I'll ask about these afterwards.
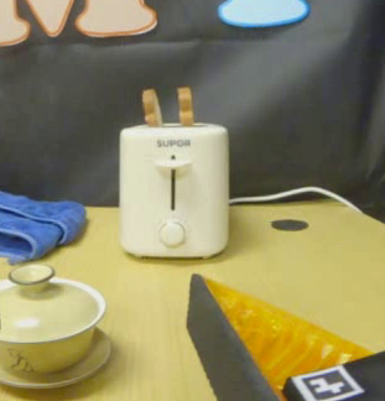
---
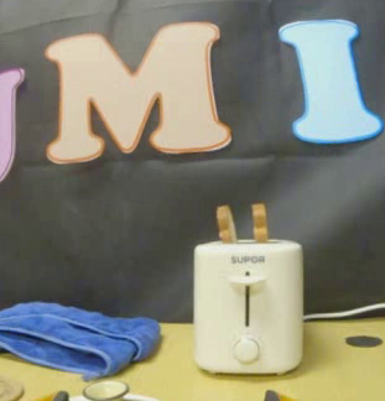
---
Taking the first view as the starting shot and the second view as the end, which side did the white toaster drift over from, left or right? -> left
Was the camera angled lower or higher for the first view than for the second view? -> lower
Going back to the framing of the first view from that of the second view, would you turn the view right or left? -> right
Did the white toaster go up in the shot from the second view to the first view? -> yes
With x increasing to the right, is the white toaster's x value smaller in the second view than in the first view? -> no
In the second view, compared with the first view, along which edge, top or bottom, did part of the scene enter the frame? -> top
